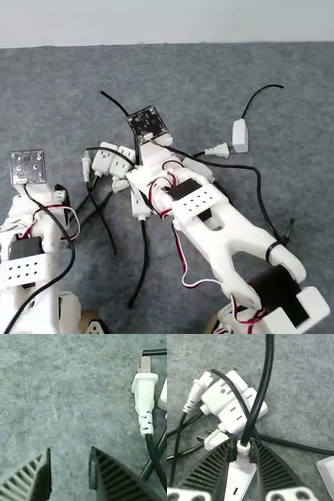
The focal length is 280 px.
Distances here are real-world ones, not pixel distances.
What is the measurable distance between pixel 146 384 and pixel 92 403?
0.036 meters

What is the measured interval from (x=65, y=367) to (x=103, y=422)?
0.047 m

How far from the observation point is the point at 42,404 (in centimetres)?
18.2

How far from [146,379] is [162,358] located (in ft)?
0.120

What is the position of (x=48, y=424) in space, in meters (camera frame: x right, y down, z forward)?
(-0.022, 0.004, 0.177)

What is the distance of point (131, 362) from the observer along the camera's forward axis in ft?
0.634

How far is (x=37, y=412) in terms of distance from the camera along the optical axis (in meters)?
0.180

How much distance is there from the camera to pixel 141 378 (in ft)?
0.545

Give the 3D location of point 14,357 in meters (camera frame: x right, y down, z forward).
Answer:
(-0.048, -0.042, 0.194)

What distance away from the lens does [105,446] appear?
172mm

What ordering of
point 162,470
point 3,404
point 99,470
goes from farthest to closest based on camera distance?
1. point 3,404
2. point 162,470
3. point 99,470

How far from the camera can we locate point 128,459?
0.555 ft

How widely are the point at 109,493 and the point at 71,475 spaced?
69 millimetres

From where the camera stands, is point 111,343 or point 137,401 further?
point 111,343

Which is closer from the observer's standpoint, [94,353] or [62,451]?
[62,451]

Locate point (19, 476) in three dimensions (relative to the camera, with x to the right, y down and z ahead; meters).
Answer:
(-0.024, 0.022, 0.107)

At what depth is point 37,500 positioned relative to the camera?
0.101 meters

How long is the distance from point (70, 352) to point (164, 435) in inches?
3.32

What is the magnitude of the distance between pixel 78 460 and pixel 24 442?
1.39 inches

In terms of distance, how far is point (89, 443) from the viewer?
0.566 feet

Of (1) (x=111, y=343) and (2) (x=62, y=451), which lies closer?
(2) (x=62, y=451)

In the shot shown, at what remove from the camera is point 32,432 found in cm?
17.5

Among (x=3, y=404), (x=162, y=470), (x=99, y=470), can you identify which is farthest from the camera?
(x=3, y=404)
